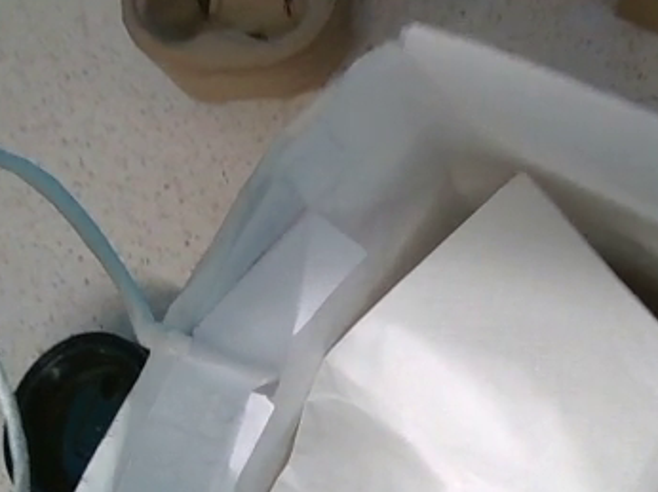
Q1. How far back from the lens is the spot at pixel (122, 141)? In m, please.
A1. 0.461 m

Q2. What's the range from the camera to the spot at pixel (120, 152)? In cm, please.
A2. 45.9 cm

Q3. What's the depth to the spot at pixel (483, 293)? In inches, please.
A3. 7.7 in

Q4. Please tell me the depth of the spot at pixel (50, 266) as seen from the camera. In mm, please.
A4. 454 mm

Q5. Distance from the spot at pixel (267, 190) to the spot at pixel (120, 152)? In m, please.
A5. 0.317 m

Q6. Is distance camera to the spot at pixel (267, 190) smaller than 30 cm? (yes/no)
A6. yes

